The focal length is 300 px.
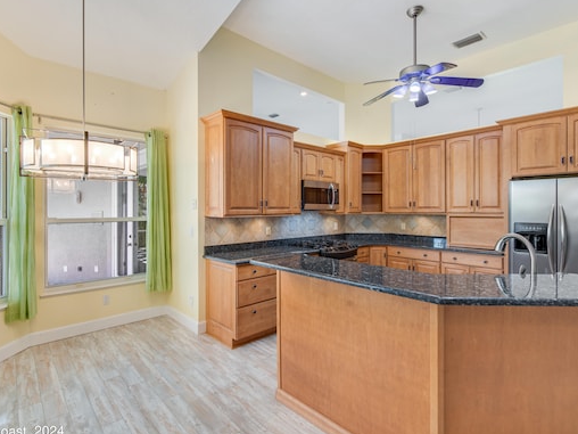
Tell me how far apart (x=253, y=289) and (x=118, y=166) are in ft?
6.30

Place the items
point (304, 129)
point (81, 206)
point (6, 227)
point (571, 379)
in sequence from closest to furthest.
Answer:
point (571, 379) → point (6, 227) → point (81, 206) → point (304, 129)

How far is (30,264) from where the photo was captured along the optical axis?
2.96 meters

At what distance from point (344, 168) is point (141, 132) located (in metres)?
3.05

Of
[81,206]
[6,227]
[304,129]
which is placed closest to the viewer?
[6,227]

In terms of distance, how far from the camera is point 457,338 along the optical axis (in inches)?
59.5

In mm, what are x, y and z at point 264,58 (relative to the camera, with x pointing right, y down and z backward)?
(-354, -2212, -4152)

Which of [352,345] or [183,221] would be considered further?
[183,221]

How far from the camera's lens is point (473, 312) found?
4.94 ft

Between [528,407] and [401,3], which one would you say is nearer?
[528,407]

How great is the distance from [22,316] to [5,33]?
280cm

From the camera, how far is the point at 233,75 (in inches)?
149

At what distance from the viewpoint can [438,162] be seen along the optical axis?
4567mm

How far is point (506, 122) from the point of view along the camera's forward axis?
12.7ft

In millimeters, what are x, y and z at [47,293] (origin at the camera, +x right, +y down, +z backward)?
(-2731, 857, -3234)

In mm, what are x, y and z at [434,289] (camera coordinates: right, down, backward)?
(663, 334, -1461)

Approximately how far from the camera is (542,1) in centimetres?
341

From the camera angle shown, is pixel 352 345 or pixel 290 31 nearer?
pixel 352 345

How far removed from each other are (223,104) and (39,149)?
7.41ft

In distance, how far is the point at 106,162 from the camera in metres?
1.95

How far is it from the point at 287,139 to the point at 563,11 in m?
3.41

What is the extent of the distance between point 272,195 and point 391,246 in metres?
2.23

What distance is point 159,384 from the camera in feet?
8.25
